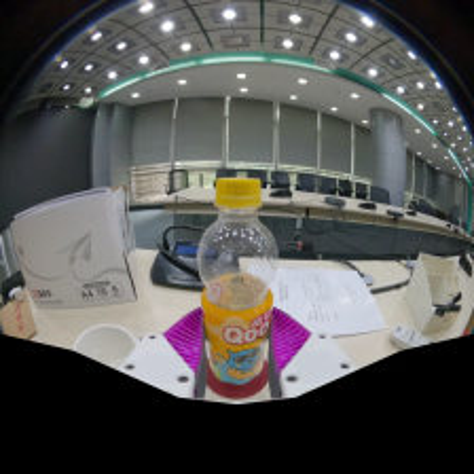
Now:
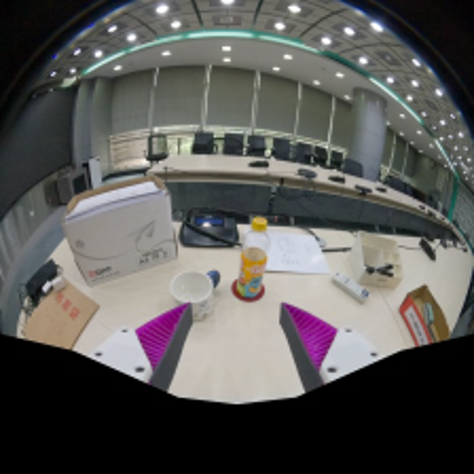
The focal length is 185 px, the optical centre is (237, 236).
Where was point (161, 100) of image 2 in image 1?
[182, 134]
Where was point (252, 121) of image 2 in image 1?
[275, 156]
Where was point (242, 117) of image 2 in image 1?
[264, 153]
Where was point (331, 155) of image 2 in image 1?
[355, 187]
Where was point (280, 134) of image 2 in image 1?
[303, 169]
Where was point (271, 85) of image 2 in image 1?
[290, 116]
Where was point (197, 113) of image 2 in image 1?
[219, 148]
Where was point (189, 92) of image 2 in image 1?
[209, 125]
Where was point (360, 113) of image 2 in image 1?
[380, 135]
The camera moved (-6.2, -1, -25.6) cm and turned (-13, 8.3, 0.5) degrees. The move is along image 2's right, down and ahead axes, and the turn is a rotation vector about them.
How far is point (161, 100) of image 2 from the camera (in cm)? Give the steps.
In image 1: (182, 134)
Lens distortion: too large to triangulate
Depth ≈ 344.5 cm
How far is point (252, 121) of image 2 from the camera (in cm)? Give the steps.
In image 1: (275, 156)
Lens distortion: too large to triangulate
Depth ≈ 438.3 cm
